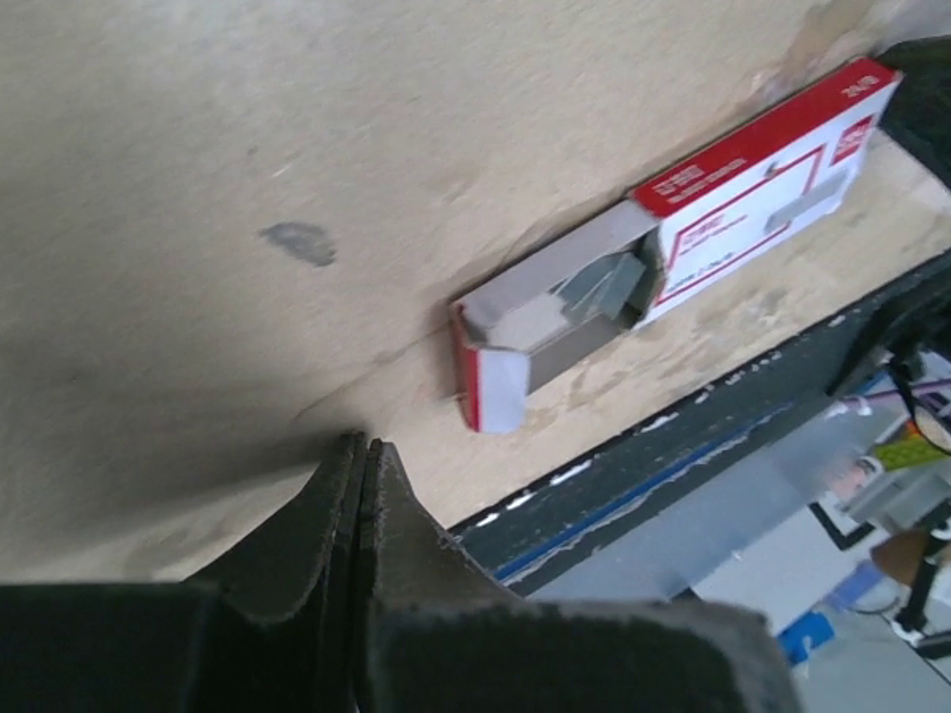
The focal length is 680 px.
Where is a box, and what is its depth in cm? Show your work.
Location: (712, 213)
Opposite edges: (461, 380), (891, 93)
Size in the image = √((891 - 461)² + (380 - 93)²) = 517 px
Physical size ≈ 11.5 cm
Depth = focal length · physical size / size in the image = 680 · 11.5 / 517 = 15.1 cm
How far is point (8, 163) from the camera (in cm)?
7.0
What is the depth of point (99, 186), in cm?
7.7
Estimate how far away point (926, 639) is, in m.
1.221
